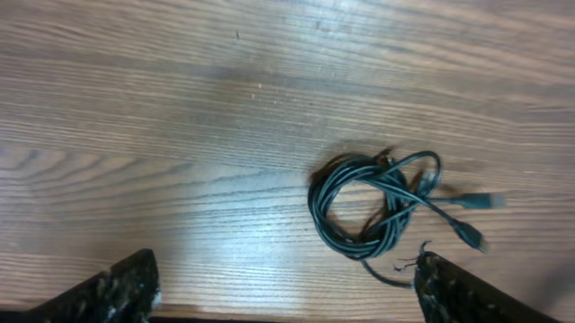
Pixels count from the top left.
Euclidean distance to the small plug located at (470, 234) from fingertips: 29.9 cm
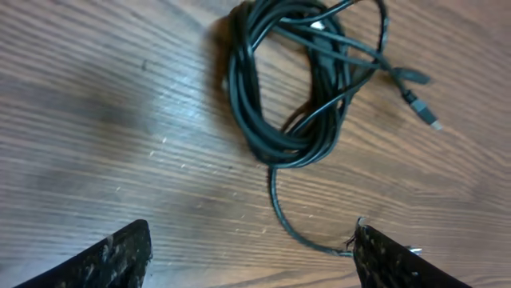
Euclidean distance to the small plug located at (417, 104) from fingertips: 17.8 cm
